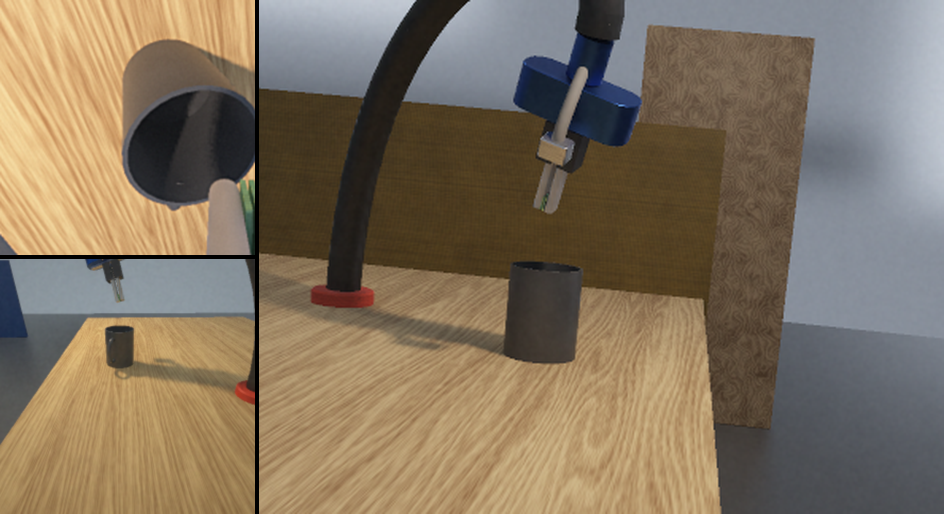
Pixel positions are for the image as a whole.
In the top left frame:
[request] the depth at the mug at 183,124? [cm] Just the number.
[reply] 26.5
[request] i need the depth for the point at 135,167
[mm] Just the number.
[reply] 186
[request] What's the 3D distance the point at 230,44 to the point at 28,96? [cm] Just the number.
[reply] 18.6
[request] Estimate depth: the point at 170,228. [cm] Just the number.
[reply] 36.1
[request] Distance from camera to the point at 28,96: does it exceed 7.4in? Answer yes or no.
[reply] Yes
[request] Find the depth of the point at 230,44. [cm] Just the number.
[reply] 23.5
